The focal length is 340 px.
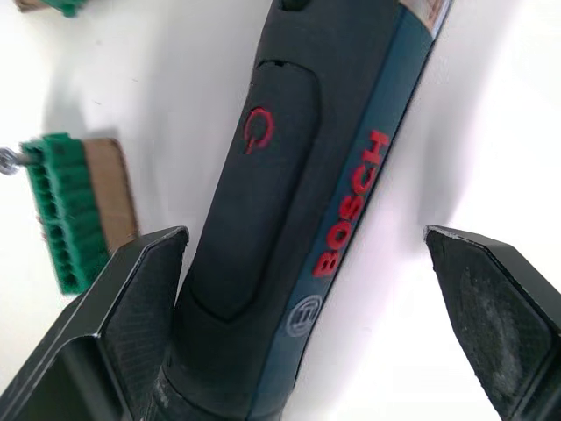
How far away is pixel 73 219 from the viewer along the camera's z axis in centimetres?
10.9

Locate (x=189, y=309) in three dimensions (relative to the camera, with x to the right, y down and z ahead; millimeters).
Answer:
(-23, 26, 87)

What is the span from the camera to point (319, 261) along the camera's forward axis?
0.086m

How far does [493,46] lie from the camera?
0.297ft

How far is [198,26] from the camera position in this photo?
0.105 metres

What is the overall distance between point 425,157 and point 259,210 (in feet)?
0.171

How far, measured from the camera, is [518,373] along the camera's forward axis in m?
0.064

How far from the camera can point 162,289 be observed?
0.261ft

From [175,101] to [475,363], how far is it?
4.41 inches

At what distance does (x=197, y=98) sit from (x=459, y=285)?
0.094 metres

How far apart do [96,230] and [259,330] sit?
2.76 inches

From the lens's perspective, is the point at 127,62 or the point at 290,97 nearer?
the point at 290,97

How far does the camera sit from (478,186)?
0.328 ft

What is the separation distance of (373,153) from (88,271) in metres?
0.097

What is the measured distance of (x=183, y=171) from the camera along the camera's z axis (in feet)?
0.390

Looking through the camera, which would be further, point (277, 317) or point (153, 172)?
point (153, 172)

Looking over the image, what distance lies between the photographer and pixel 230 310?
86mm

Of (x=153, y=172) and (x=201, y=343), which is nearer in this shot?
(x=201, y=343)

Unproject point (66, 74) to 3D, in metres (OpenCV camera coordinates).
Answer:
(-0.073, -0.045, 0.115)

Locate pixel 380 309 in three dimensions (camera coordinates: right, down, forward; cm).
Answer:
(3.2, 3.2, 10.8)

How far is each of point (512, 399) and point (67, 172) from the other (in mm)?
131
